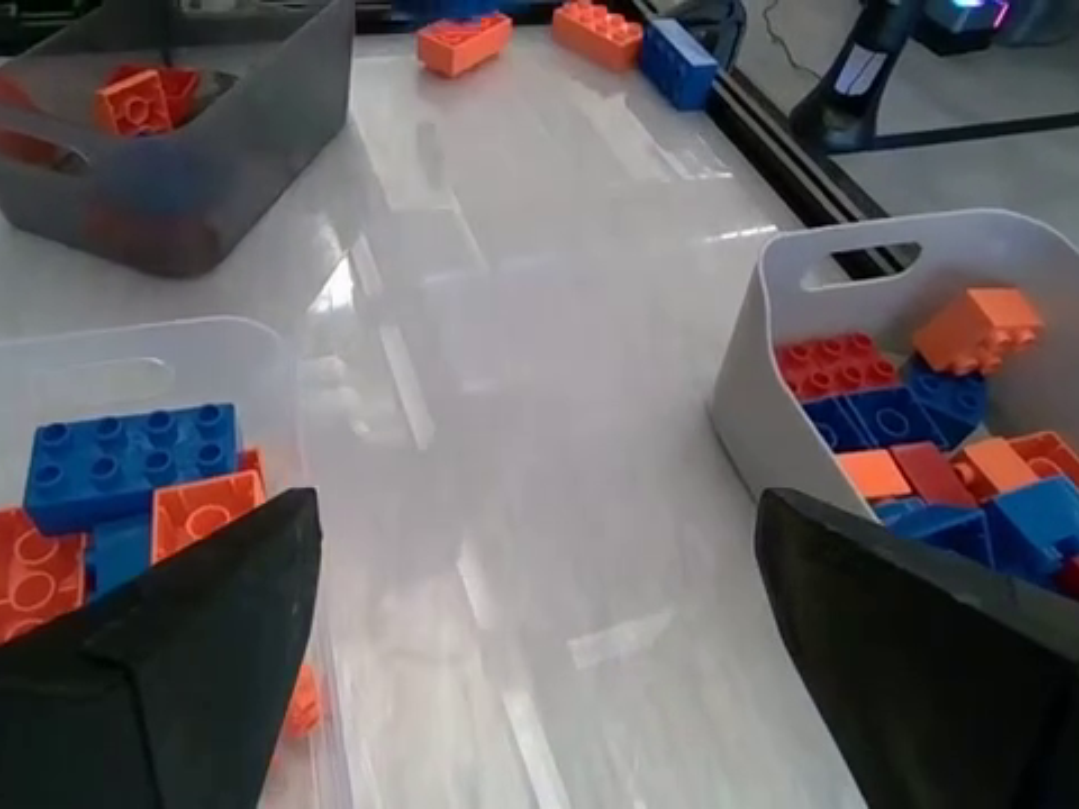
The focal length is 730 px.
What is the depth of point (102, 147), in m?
0.296
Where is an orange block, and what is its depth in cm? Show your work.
Position in the image: (985, 326)
Opposite edges: (955, 302), (999, 360)
Apparent size = √((999 − 955)² + (360 − 302)²) = 73 px
True size ≈ 3.0 cm
Depth = focal length × true size / apparent size = 730 × 3.0 / 73 = 30.0 cm
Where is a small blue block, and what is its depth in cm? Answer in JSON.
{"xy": [949, 394], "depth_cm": 30.9}
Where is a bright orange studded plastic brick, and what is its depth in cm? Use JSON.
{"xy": [594, 32], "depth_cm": 51.3}
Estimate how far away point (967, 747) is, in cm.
6.7
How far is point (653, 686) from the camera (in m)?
0.250
